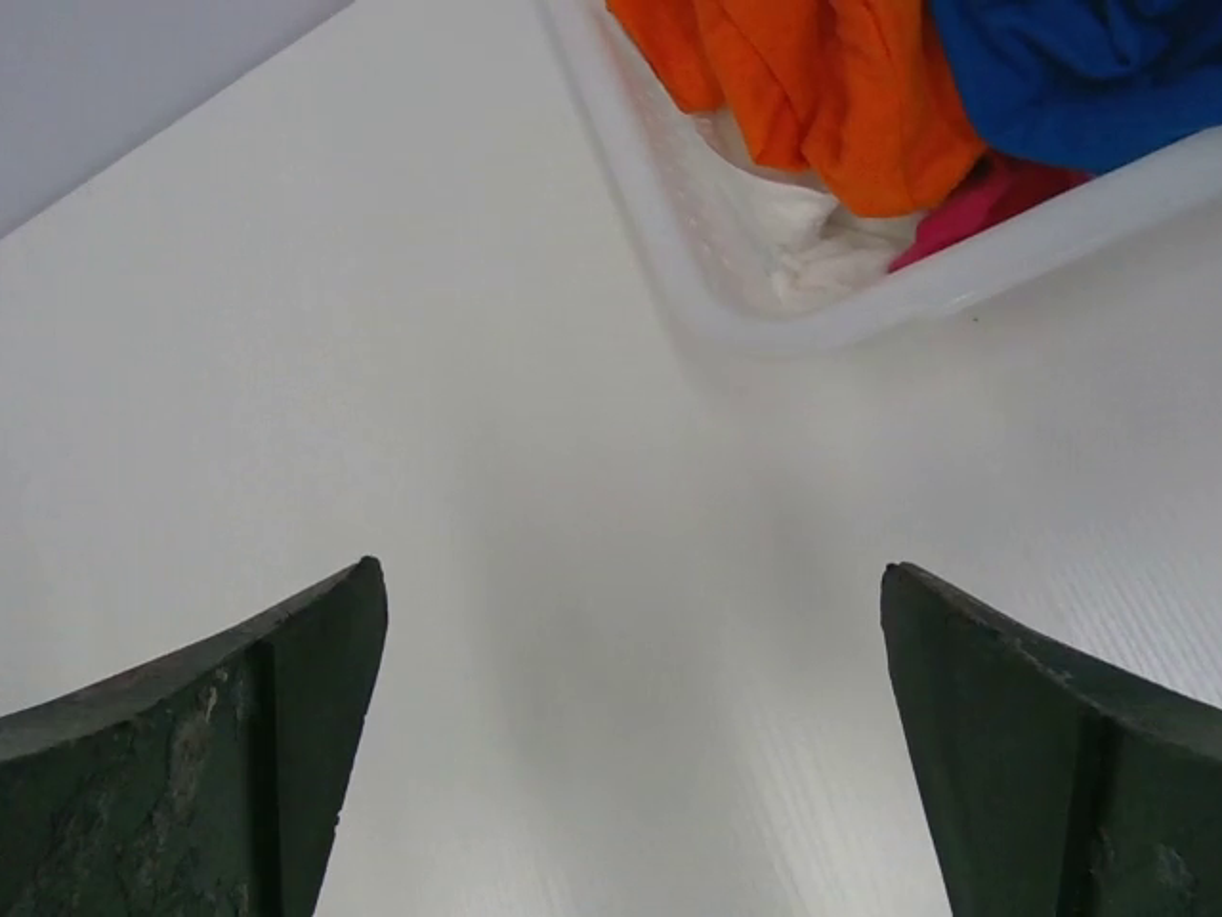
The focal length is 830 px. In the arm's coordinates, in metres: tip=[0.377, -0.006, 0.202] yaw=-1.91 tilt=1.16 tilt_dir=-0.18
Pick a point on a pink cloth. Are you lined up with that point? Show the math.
Pink cloth: at (1009, 182)
Where the gripper would land if it went straight down: (805, 636)
Error right in the image ~ 0.082 m
Error up in the image ~ 0.125 m
Image right, in the arm's axes = (cos(yaw), sin(yaw)) = (cos(-1.91), sin(-1.91)) = (-0.333, -0.943)
Image up, in the arm's axes = (-sin(yaw), cos(yaw)) = (0.943, -0.333)
Move = error right * image right + error up * image up = 0.082 * (-0.333, -0.943) + 0.125 * (0.943, -0.333) = (0.091, -0.119) m
Target = tip + move = (0.377, -0.006) + (0.091, -0.119) = (0.468, -0.125) m
Length of the move = sqrt(0.091**2 + (-0.119)**2) = 0.150 m
Lined up (within 0.02 m)? 0.150 >= 0.02, so no
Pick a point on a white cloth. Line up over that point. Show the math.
White cloth: at (829, 249)
Where the gripper would land if it went straight down: (805, 636)
Error right in the image ~ 0.026 m
Error up in the image ~ 0.129 m
Image right, in the arm's axes = (cos(yaw), sin(yaw)) = (cos(-1.91), sin(-1.91)) = (-0.333, -0.943)
Image up, in the arm's axes = (-sin(yaw), cos(yaw)) = (0.943, -0.333)
Move = error right * image right + error up * image up = 0.026 * (-0.333, -0.943) + 0.129 * (0.943, -0.333) = (0.113, -0.067) m
Target = tip + move = (0.377, -0.006) + (0.113, -0.067) = (0.490, -0.073) m
Length of the move = sqrt(0.113**2 + (-0.067)**2) = 0.131 m
Lined up already (within 0.02 m)? 0.131 >= 0.02, so no
